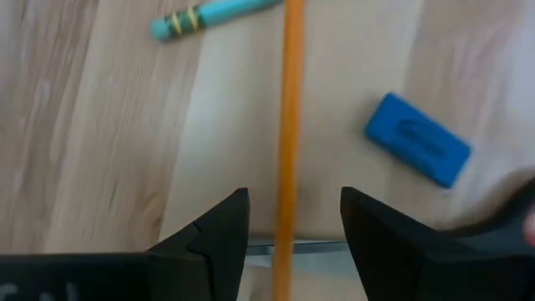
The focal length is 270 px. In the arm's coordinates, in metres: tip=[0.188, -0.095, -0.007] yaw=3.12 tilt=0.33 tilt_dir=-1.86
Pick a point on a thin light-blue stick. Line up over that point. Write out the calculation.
Thin light-blue stick: pixel (212, 15)
Going straight down, the gripper lands at: (293, 197)
Offset right in the picture ≈ -0.033 m
Offset up in the picture ≈ 0.075 m
Picture right, in the arm's axes = (cos(yaw), sin(yaw)) = (cos(3.12), sin(3.12)) = (-1.000, 0.022)
Picture up, in the arm's axes = (-sin(yaw), cos(yaw)) = (-0.022, -1.000)
Move = offset right * picture right + offset up * picture up = -0.033 * (-1.000, 0.022) + 0.075 * (-0.022, -1.000) = (0.031, -0.076) m
Target = tip + move = (0.188, -0.095) + (0.031, -0.076) = (0.219, -0.171) m
Distance to move = sqrt(0.031^2 + (-0.076)^2) = 0.082 m
Lined up before the move (within 0.02 m)? 0.082 >= 0.02, so no
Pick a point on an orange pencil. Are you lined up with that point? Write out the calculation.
Orange pencil: pixel (291, 125)
Going straight down, the gripper lands at: (293, 197)
Offset right in the picture ≈ -0.001 m
Offset up in the picture ≈ 0.031 m
Picture right, in the arm's axes = (cos(yaw), sin(yaw)) = (cos(3.12), sin(3.12)) = (-1.000, 0.022)
Picture up, in the arm's axes = (-sin(yaw), cos(yaw)) = (-0.022, -1.000)
Move = offset right * picture right + offset up * picture up = -0.001 * (-1.000, 0.022) + 0.031 * (-0.022, -1.000) = (0.000, -0.031) m
Target = tip + move = (0.188, -0.095) + (0.000, -0.031) = (0.188, -0.126) m
Distance to move = sqrt(0.000^2 + (-0.031)^2) = 0.031 m
Lined up (within 0.02 m)? 0.031 >= 0.02, so no
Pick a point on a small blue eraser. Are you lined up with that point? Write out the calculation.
Small blue eraser: pixel (418, 150)
Going straight down, the gripper lands at: (293, 197)
Offset right in the picture ≈ 0.055 m
Offset up in the picture ≈ 0.020 m
Picture right, in the arm's axes = (cos(yaw), sin(yaw)) = (cos(3.12), sin(3.12)) = (-1.000, 0.022)
Picture up, in the arm's axes = (-sin(yaw), cos(yaw)) = (-0.022, -1.000)
Move = offset right * picture right + offset up * picture up = 0.055 * (-1.000, 0.022) + 0.020 * (-0.022, -1.000) = (-0.055, -0.019) m
Target = tip + move = (0.188, -0.095) + (-0.055, -0.019) = (0.133, -0.114) m
Distance to move = sqrt((-0.055)^2 + (-0.019)^2) = 0.058 m
Lined up (within 0.02 m)? 0.058 >= 0.02, so no
